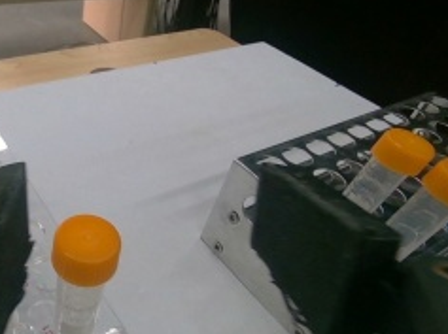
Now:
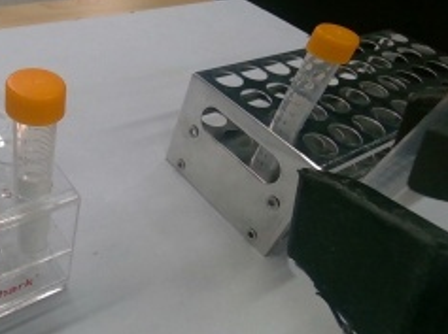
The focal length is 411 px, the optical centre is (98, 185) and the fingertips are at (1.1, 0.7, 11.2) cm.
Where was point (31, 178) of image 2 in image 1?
[75, 323]
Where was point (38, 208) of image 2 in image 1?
out of view
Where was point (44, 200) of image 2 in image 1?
out of view
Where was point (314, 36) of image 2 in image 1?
[383, 142]
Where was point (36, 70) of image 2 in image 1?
[87, 218]
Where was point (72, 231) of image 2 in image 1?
out of view
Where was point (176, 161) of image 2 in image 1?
[213, 242]
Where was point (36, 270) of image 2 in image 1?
out of view
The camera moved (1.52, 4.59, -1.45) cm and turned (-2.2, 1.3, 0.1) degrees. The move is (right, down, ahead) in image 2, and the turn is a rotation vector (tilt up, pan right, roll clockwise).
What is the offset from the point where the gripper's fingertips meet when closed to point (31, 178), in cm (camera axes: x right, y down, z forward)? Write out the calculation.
Match in image 1: (75, 323)
Lens distortion: small
With the camera's turn undone = (75, 323) rotated by (2.2, -1.3, -0.1) degrees = (66, 306)
Shift in y = 306 - 178 = 128 px
Pixels from centre = 306 - 185 = 121 px
Depth = (focal length * move down - pixels from centre * move ahead) / shift = (411 * 4.59 - 121 * (-1.45)) / 128 = (1886.49 - (-175.45)) / 128 = 2061.94 / 128 = 16.1 cm
Right of the camera = (x - centre x) * depth / focal length = (31 - 98) * 16.1 / 411 = -2.6 cm
Down from the camera = (y - centre y) * depth / focal length = (178 - 185) * 16.1 / 411 = -0.3 cm
From the fingertips = (right, down, depth) - fingertips = (-2.6, -0.3, 16.1) - (1.1, 0.7, 11.2) = (-3.7, -1.0, 4.9) cm
Would the fingertips close on that exact spot? no
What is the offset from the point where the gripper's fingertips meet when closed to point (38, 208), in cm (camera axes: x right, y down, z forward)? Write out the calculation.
Match in image 1: out of view, so can't triangulate
Depth by eye ≈ 16.6 cm
Right of the camera = (x - centre x) * depth / focal length = (38 - 98) * 16.6 / 411 = -2.4 cm
Down from the camera = (y - centre y) * depth / focal length = (208 - 185) * 16.6 / 411 = 0.9 cm
From the fingertips = (right, down, depth) - fingertips = (-2.4, 0.9, 16.6) - (1.1, 0.7, 11.2) = (-3.5, 0.2, 5.4) cm
Would the fingertips close on that exact spot? no
